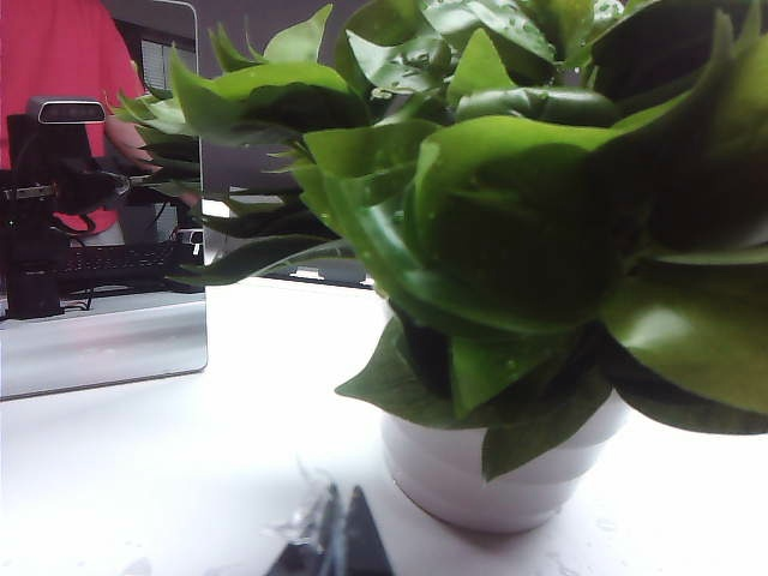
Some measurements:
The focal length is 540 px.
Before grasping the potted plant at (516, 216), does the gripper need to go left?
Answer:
no
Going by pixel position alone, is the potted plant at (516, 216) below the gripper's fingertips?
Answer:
No.
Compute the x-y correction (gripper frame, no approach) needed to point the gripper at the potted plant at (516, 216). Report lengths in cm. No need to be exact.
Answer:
It's 4 cm to the right and 3 cm up.
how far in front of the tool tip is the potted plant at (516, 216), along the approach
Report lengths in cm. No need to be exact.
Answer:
Around 6 cm to go.
